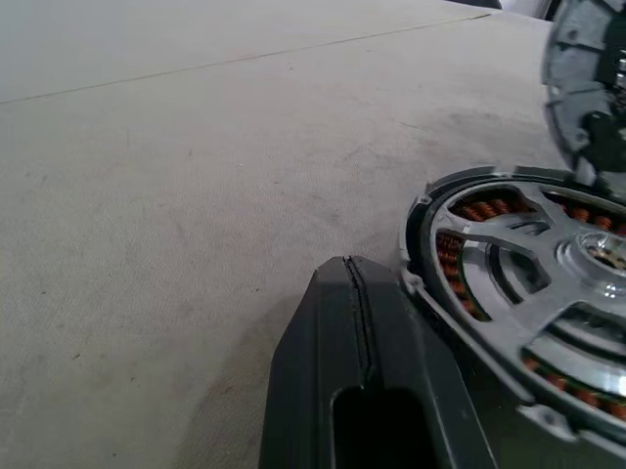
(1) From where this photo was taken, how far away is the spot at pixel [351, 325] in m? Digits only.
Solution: 0.06
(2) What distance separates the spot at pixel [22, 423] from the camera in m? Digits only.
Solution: 0.08
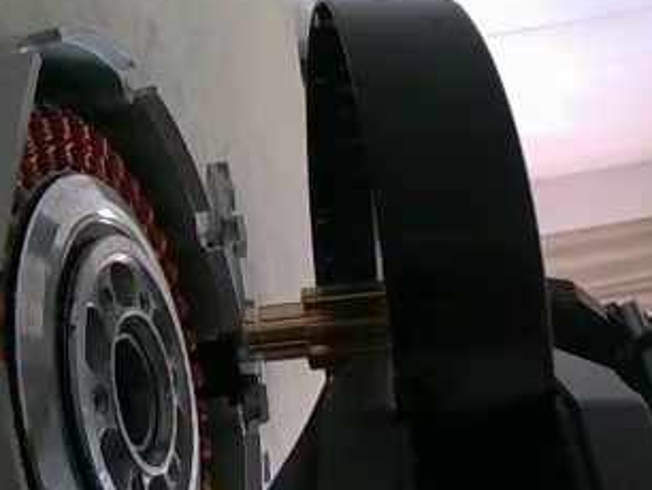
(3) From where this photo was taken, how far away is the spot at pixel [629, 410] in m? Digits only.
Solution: 0.07
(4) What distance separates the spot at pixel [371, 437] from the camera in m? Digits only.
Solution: 0.07
